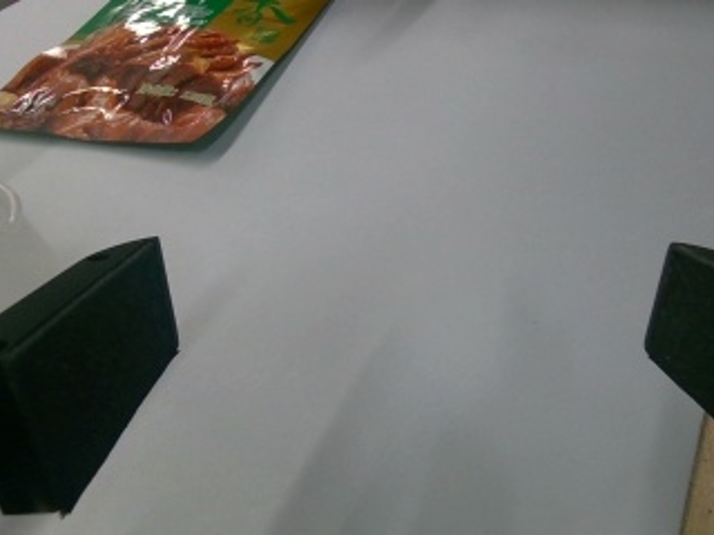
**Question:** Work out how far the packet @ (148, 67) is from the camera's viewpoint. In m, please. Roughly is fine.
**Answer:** 0.27 m.

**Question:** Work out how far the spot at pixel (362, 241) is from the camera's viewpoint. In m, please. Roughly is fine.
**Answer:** 0.18 m.

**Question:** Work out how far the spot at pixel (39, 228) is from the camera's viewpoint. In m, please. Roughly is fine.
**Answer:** 0.22 m.

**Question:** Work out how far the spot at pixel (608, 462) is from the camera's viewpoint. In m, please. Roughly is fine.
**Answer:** 0.12 m.

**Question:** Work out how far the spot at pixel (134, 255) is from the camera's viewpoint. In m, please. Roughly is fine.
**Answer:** 0.08 m.

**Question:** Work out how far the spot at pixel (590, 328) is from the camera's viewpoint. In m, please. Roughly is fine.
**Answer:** 0.15 m.

